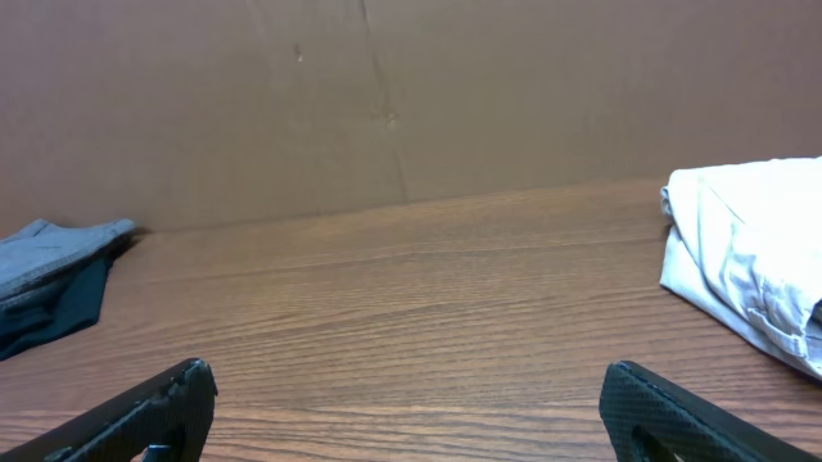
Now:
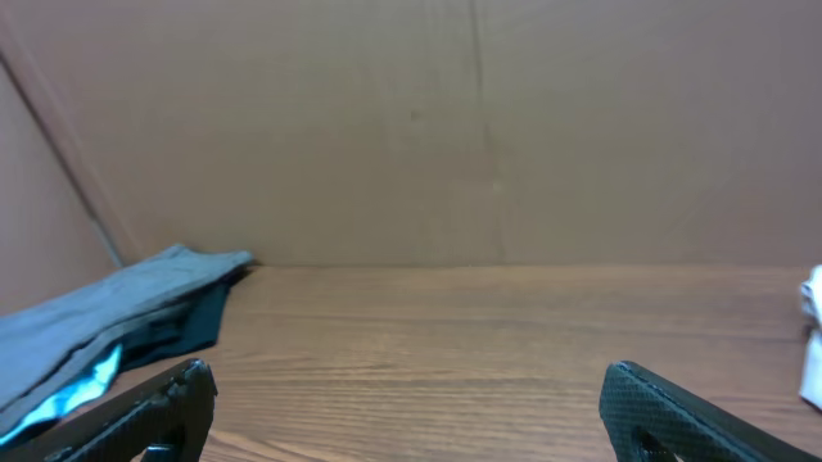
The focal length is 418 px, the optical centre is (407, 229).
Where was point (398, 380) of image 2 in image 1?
[303, 327]
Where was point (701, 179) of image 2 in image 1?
[581, 100]
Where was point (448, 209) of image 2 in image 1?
[345, 151]
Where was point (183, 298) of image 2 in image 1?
[49, 278]
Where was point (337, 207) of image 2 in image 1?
[225, 159]
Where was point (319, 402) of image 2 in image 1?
[218, 361]
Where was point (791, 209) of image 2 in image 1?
[655, 124]
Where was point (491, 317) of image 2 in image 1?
[395, 254]
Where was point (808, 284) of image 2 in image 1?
[666, 187]
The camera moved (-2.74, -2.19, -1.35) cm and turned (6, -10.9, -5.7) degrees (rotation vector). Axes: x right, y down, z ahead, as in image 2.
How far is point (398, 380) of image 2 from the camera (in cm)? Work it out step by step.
Match in image 1: (303, 327)
Lens distortion: small
Corrected for the turn = (303, 327) rotated by (-6, 10.9, 5.7) degrees = (371, 364)
Shift in x = 371 - 398 = -27 px
Pixels from centre = 371 - 407 = -36 px
Depth = (focal length · move right - pixels from centre · move ahead) / shift = (418 · (-2.74) - (-36) · (-1.35)) / (-27) = (-1145.32 - 48.6) / (-27) = -1193.92 / (-27) = 44.2 cm
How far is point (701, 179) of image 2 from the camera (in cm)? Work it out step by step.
Match in image 1: (581, 100)
Lens distortion: small
Corrected for the turn = (581, 100) rotated by (-6, 10.9, 5.7) degrees = (689, 159)
Shift in y = 159 - 179 = -20 px
Pixels from centre = 159 - 229 = -70 px
Depth = (focal length · move down - pixels from centre · move ahead) / shift = (418 · (-2.19) - (-70) · (-1.35)) / (-20) = (-915.42 - 94.5) / (-20) = -1009.92 / (-20) = 50.5 cm
